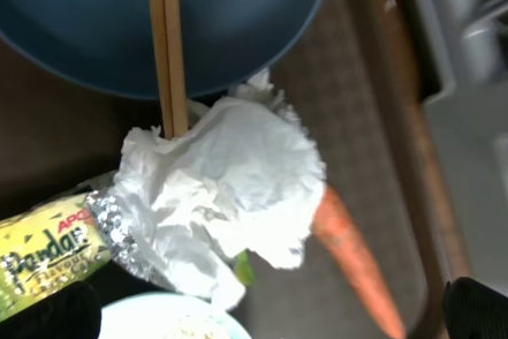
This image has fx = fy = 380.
Please report the offset of the carrot from the fingertips as a signed x, y, z triple in mm along the camera axes x right, y down, z forward.
[44, 6, 142]
Suppose the fingertips of the gripper sit at the origin. Along the camera axes, x right, y down, z forward, where is the yellow-green snack packet, in mm?
[-129, 14, 96]
